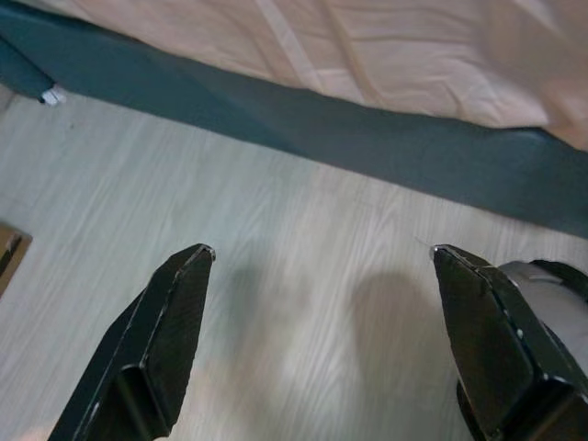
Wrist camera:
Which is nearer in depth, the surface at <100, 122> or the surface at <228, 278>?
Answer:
surface at <228, 278>
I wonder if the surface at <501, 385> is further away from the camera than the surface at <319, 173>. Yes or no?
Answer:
No
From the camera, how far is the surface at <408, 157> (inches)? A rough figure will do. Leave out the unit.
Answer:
18
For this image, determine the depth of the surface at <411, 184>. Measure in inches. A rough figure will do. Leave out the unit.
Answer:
21
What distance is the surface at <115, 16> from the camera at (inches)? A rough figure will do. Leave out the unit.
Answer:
16
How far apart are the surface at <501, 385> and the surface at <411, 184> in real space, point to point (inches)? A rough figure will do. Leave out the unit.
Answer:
19
